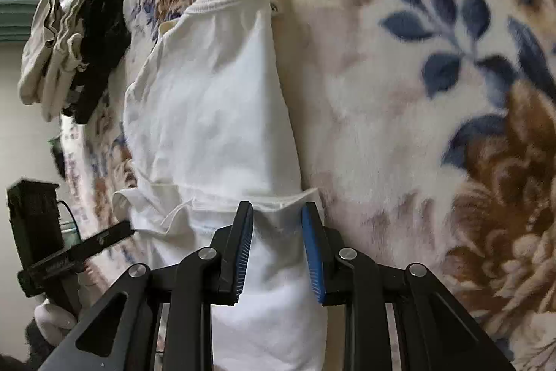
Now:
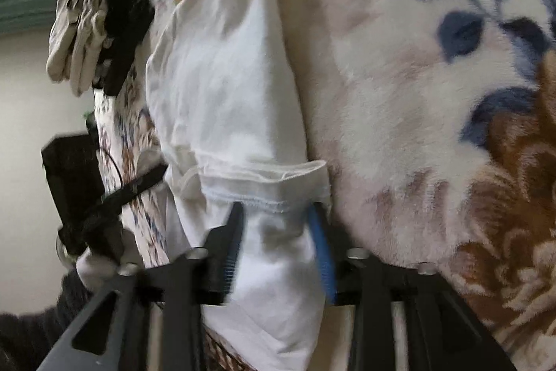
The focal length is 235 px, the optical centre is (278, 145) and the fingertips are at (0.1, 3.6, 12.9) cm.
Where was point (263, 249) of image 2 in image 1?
[262, 279]
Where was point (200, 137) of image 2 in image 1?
[185, 170]
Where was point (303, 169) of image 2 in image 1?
[299, 196]
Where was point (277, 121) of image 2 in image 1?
[274, 156]
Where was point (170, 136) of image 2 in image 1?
[149, 169]
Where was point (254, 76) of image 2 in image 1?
[252, 113]
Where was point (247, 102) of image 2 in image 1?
[243, 138]
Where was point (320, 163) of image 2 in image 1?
[313, 189]
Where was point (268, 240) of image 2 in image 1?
[266, 269]
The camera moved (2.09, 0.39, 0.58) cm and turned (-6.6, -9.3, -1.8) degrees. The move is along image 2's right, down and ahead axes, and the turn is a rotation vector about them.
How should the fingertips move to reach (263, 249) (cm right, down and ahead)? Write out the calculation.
Same point in image 1: (262, 279)
Lens distortion: large, but it mostly cancels out here
Without the rotation = (262, 279) rotated by (6.6, 9.3, 1.8) degrees = (297, 245)
Disparity in x = 297 − 263 = 34 px
Pixels from centre = 297 − 278 = 19 px
Depth = (focal length × move right − pixels from centre × move ahead) / disparity = (235 × 2.09 − 19 × 0.58) / 34 = (491.15 − 11.02) / 34 = 480.13 / 34 = 14.1 cm
Right of the camera ≈ -1.0 cm
Down from the camera ≈ 6.8 cm
Offset = (right, down, depth) − fingertips = (-1.0, 6.8, 14.1) − (0.1, 3.6, 12.9) = (-1.1, 3.2, 1.2) cm
Between the fingers? no
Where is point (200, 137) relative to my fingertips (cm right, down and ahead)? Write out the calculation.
Same point in image 1: (185, 170)
Lens distortion: small
Without the rotation = (185, 170) rotated by (6.6, 9.3, 1.8) degrees = (227, 140)
Disparity in x = 227 − 200 = 27 px
Pixels from centre = 227 − 278 = -51 px
Depth = (focal length × move right − pixels from centre × move ahead) / disparity = (235 × 2.09 − (-51) × 0.58) / 27 = (491.15 − (-29.58)) / 27 = 520.73 / 27 = 19.3 cm
Right of the camera ≈ -6.7 cm
Down from the camera ≈ -0.7 cm
Offset = (right, down, depth) − fingertips = (-6.7, -0.7, 19.3) − (0.1, 3.6, 12.9) = (-6.8, -4.3, 6.4) cm
Between the fingers? no
